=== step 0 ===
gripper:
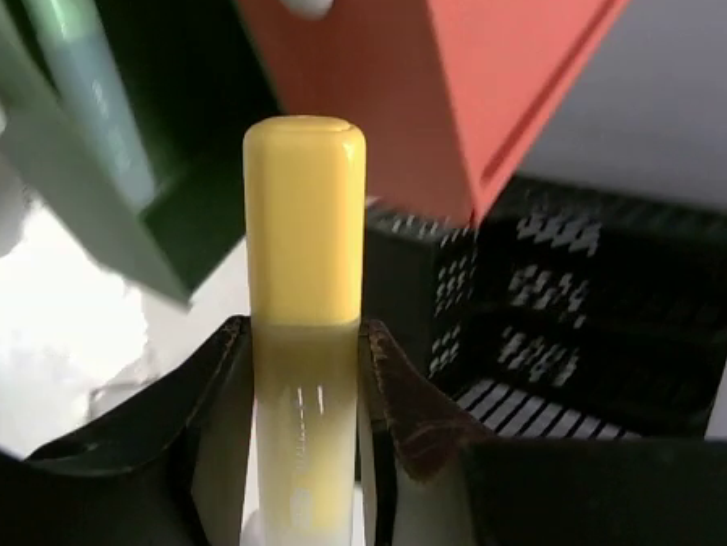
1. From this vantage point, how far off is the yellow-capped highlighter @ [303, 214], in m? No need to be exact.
I'd estimate 0.12 m.
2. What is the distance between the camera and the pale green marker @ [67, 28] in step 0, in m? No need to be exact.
The depth is 0.21 m.
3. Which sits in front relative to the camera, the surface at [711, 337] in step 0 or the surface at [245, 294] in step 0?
Going with the surface at [245, 294] in step 0.
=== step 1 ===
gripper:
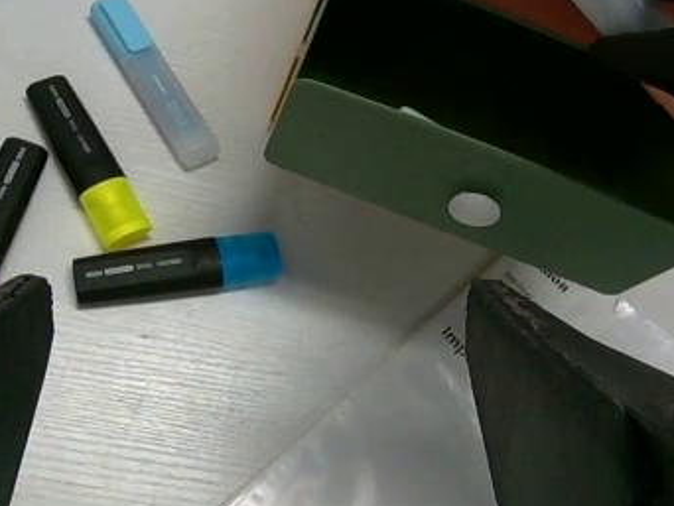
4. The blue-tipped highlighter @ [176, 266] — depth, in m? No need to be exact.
Close to 0.39 m.
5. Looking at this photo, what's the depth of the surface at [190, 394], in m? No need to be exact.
0.38 m, roughly.
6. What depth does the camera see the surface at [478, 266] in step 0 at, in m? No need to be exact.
Approximately 0.75 m.
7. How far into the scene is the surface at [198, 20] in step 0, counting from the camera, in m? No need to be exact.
The surface at [198, 20] in step 0 sits about 0.26 m away.
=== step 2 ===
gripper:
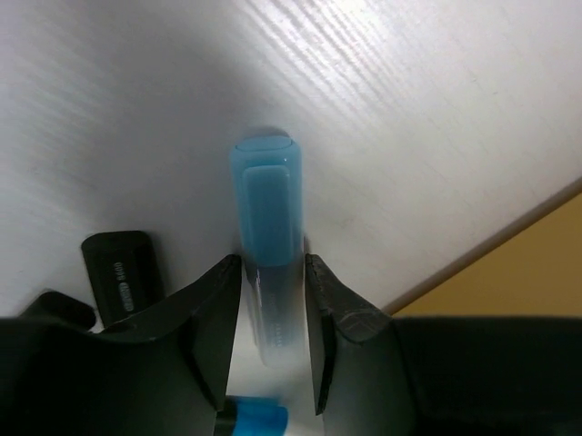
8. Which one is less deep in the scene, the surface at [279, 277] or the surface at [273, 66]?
The surface at [273, 66] is the nearer one.
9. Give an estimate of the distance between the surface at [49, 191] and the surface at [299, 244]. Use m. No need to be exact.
~0.09 m
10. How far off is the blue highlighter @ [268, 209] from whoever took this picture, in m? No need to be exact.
Its depth is about 0.12 m.
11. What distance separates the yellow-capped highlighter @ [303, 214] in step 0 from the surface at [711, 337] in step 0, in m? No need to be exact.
I get 0.61 m.
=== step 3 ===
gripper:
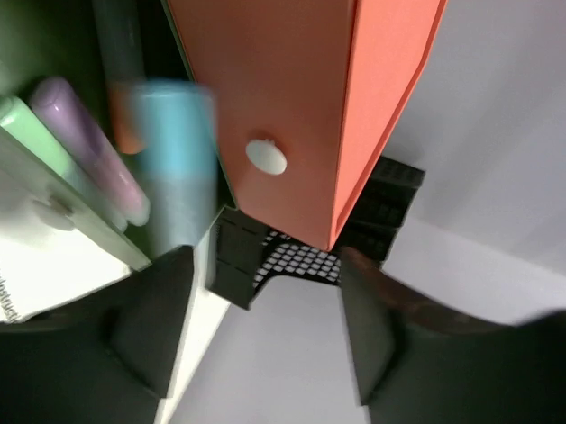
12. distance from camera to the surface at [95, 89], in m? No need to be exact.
0.19 m or so.
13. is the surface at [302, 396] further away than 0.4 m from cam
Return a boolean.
True
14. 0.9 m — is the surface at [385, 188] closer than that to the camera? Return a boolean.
True
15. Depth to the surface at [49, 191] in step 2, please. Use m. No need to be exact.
About 0.12 m from the camera.
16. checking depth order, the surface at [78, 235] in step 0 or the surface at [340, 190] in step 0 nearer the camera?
The nearer one is the surface at [340, 190] in step 0.
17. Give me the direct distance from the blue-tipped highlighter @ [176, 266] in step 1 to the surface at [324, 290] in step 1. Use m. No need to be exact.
That's roughly 0.08 m.
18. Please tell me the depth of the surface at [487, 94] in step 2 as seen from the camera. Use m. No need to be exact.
It's roughly 0.12 m from the lens.
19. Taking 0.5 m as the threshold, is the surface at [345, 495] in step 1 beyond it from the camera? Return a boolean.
False
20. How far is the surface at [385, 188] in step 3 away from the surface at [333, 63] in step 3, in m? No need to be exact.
Around 0.59 m.
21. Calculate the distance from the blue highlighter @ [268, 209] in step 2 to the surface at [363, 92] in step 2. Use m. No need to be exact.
Around 0.05 m, point to point.
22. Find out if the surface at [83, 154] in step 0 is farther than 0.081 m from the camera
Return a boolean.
True
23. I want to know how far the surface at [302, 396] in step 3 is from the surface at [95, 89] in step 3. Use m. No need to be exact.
It's about 0.76 m.
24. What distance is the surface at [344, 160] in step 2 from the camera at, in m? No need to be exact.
0.13 m, roughly.
